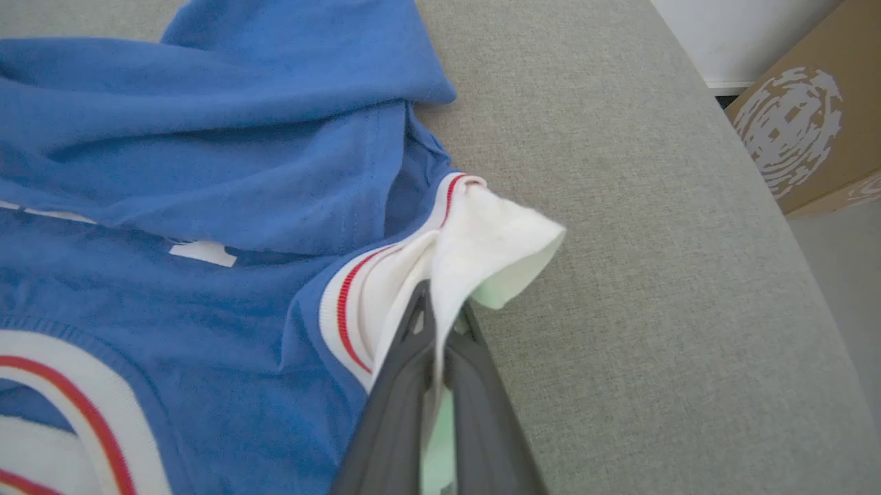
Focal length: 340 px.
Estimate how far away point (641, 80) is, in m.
0.231
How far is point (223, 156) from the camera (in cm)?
15.6
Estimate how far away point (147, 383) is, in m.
0.127
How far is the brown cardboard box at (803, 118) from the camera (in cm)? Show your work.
Actual span ≈ 29.7 cm
Endpoints: (803, 38), (803, 215)
Span in pixels = 215 − 38 = 177 px
Depth = focal length × actual span / span in pixels = 340 × 29.7 / 177 = 57.1 cm
